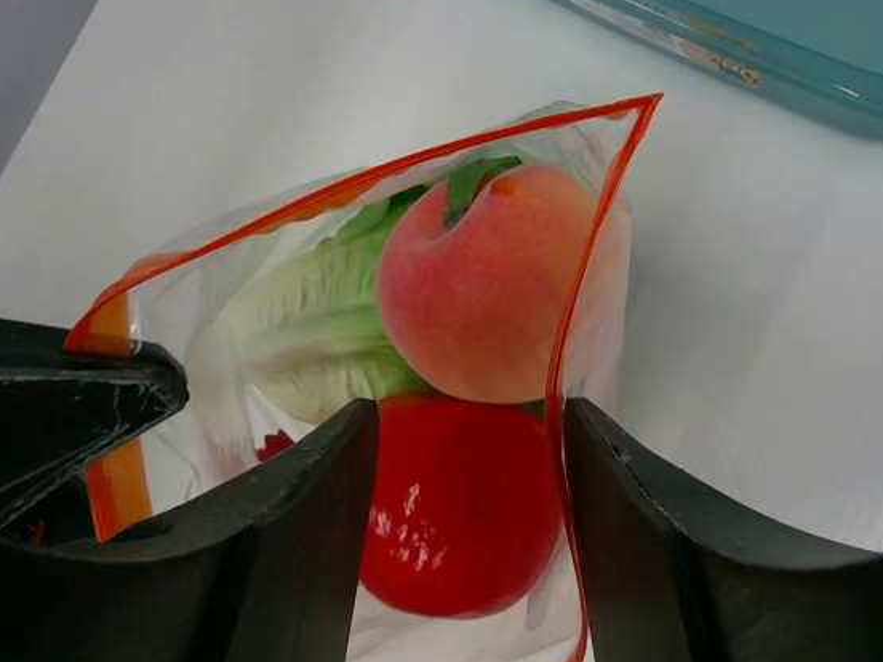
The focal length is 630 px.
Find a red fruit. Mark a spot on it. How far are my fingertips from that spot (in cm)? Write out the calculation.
Where the fingertips would meet: pixel (468, 410), depth: about 14.9 cm
Red fruit: pixel (453, 528), depth: about 18.0 cm
Ahead = object depth - fingertip depth = 18.0 - 14.9 = 3.1 cm
Right of the fingertips: about -0.5 cm
Down from the fingertips: about 3.8 cm
Straight-line distance = sqrt(ahead^2 + right^2 + down^2) = sqrt(3.1^2 + (-0.5)^2 + 3.8^2) = 4.9 cm
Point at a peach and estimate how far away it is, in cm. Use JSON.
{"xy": [485, 296], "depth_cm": 17.3}
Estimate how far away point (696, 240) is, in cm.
33.2
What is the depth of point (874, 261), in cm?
30.0
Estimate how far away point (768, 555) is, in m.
0.063
